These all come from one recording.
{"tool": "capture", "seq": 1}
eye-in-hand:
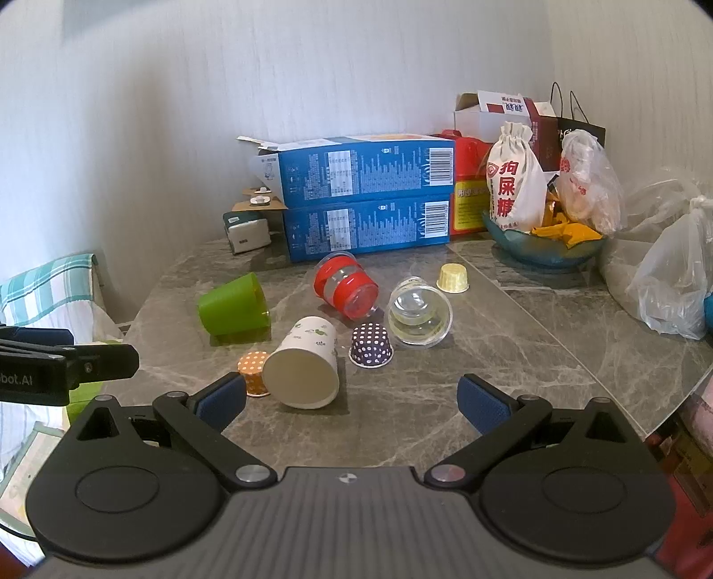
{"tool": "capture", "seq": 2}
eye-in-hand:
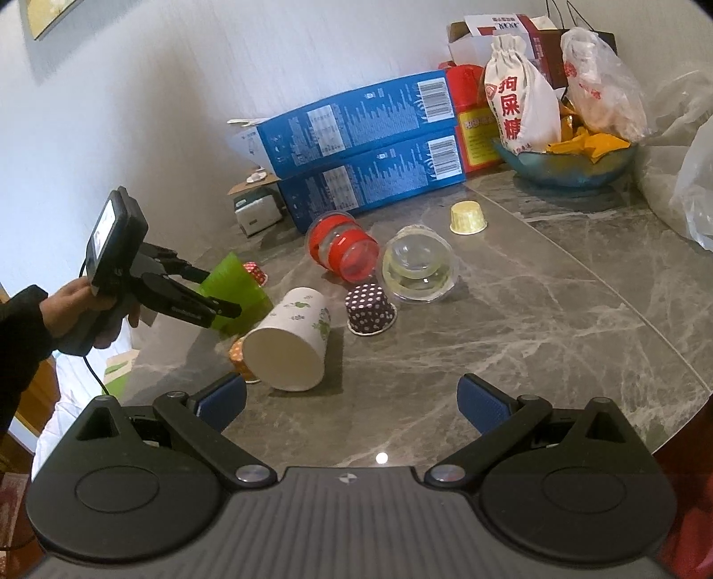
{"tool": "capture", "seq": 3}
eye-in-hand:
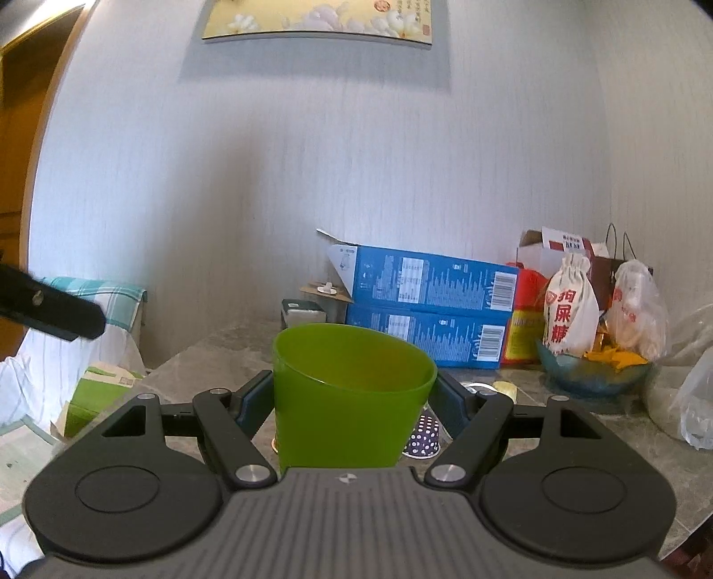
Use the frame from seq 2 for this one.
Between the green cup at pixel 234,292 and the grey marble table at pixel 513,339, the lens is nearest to the grey marble table.
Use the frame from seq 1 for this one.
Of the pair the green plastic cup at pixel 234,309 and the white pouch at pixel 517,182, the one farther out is the white pouch.
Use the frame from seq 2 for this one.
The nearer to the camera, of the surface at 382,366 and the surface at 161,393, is the surface at 382,366.
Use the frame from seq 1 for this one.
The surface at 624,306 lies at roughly 37.4 cm from the camera.
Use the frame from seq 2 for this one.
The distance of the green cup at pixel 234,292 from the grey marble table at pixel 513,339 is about 29.9 cm.
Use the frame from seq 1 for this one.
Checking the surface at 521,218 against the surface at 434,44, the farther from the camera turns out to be the surface at 434,44.
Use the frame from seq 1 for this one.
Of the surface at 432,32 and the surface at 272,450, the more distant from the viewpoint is the surface at 432,32.
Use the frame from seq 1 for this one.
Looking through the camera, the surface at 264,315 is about 40.9 cm away.
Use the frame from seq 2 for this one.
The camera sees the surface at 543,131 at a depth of 36.4 cm.
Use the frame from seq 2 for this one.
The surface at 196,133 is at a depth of 65.4 cm.
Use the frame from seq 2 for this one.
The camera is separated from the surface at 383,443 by 21.7 cm.
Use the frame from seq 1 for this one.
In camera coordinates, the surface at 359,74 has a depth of 67.4 cm.
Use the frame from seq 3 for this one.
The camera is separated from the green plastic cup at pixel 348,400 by 10.1 cm.
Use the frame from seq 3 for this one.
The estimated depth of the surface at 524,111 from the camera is 79.5 cm.
